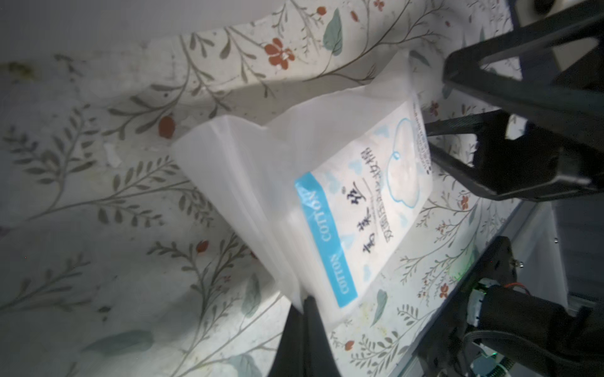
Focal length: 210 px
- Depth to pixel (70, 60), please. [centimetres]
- Pixel (70, 60) sits about 9.1 cm away.
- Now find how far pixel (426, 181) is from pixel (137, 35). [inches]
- That's roughly 6.9 in.
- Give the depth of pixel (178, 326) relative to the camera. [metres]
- Depth: 0.109 m.
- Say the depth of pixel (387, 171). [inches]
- Depth: 4.3 in.
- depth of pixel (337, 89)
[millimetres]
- Somewhere near 156 mm.
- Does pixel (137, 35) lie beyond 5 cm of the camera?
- yes
